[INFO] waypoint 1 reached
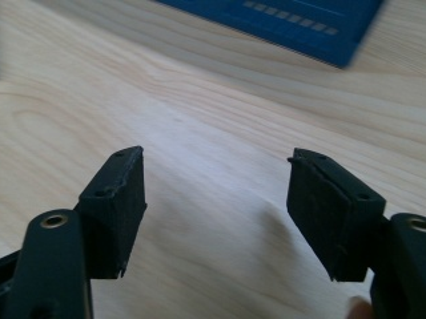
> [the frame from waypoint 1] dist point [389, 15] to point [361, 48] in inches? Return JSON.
{"estimate_in": 1.5}
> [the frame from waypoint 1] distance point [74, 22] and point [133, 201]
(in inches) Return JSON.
{"estimate_in": 5.8}
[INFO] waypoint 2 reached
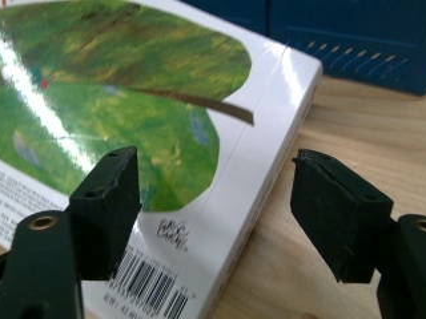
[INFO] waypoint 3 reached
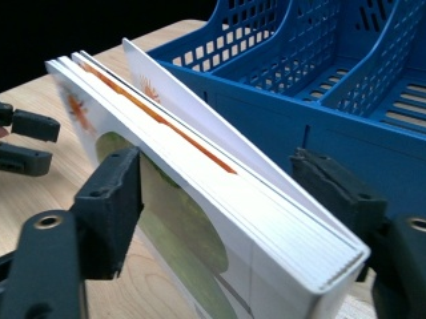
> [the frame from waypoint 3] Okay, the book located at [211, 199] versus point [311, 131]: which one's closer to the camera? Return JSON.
{"estimate": "book located at [211, 199]"}
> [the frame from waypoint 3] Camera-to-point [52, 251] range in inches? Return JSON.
{"estimate_in": 2.2}
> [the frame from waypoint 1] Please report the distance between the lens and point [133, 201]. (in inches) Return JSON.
{"estimate_in": 3.2}
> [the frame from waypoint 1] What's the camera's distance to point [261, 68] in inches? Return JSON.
{"estimate_in": 6.2}
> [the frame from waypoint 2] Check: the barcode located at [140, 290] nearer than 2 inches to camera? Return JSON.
{"estimate": false}
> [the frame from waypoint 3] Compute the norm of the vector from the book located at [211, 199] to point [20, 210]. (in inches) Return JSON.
{"estimate_in": 9.3}
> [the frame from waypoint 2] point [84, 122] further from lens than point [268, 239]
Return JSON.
{"estimate": false}
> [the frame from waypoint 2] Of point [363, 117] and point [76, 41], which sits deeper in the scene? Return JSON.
{"estimate": "point [363, 117]"}
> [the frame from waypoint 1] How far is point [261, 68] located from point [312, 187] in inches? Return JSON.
{"estimate_in": 3.6}
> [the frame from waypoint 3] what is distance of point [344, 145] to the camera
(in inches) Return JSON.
{"estimate_in": 6.7}
